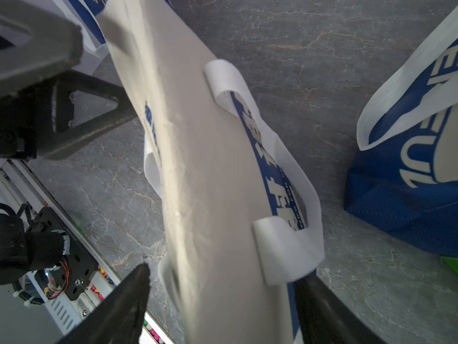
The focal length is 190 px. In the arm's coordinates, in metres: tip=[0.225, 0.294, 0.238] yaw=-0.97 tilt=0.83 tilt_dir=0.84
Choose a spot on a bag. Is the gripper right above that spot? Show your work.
Bag: at (419, 189)
Going straight down, the gripper lands at: (220, 277)
Error right in the image ≈ 0.144 m
Error up in the image ≈ 0.053 m
Image right, in the arm's axes = (cos(yaw), sin(yaw)) = (cos(-0.97), sin(-0.97)) = (0.565, -0.825)
Image up, in the arm's axes = (-sin(yaw), cos(yaw)) = (0.825, 0.565)
Move = error right × image right + error up × image up = 0.144 × (0.565, -0.825) + 0.053 × (0.825, 0.565) = (0.125, -0.089) m
Goal = tip + move = (0.225, 0.294) + (0.125, -0.089) = (0.350, 0.205) m
Length of the move = √(0.125² + (-0.089)²) = 0.153 m
Lined up (within 0.02 m)? 0.153 ≥ 0.02, so no
